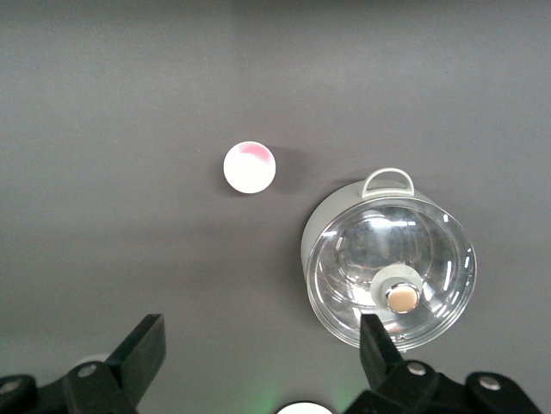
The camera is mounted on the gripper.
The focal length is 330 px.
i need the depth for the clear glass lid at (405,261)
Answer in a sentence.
As far as I can tell, the clear glass lid at (405,261) is 21.8 in from the camera.
